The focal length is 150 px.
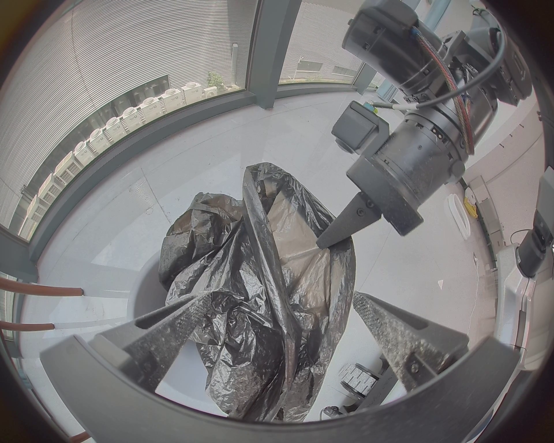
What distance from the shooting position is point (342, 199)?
0.56 metres

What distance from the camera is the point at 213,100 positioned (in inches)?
21.89

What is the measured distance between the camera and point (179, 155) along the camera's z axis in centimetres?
47.3

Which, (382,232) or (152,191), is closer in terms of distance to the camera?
(152,191)

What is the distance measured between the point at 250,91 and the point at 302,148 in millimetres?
452

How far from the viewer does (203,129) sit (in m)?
0.54

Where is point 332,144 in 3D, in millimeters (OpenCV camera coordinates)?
(279, -384, 676)

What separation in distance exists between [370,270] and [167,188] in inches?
29.87

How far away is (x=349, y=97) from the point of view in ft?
3.57

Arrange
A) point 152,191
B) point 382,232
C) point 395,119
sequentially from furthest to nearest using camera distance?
point 395,119 > point 382,232 > point 152,191

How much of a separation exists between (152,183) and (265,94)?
25.48 inches

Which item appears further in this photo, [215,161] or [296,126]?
[296,126]

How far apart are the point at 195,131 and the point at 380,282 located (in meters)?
0.95

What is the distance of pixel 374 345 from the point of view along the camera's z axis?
37.7 centimetres

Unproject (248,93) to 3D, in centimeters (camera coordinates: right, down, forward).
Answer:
(-14.9, -66.4, 62.6)

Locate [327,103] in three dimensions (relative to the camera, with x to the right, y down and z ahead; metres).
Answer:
(0.364, -0.852, 0.877)

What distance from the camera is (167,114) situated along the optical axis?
46.4 cm

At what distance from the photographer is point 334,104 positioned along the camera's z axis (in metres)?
0.90

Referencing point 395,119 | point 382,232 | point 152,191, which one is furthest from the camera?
point 395,119

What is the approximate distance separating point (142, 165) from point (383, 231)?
0.99 metres

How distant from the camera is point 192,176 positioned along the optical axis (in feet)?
1.49

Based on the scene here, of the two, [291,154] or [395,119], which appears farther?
[395,119]

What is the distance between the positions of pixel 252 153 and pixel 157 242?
17.46 inches
